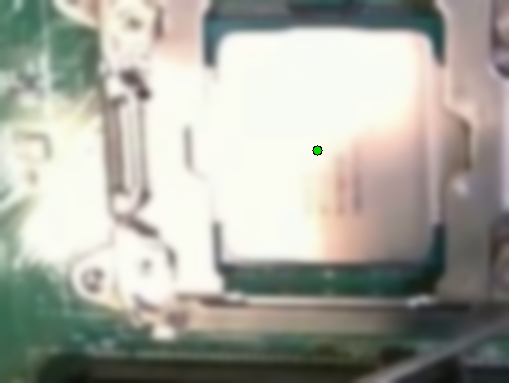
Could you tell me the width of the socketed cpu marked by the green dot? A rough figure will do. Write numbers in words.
Four centimetres.
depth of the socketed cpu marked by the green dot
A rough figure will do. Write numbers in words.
Sixteen centimetres.
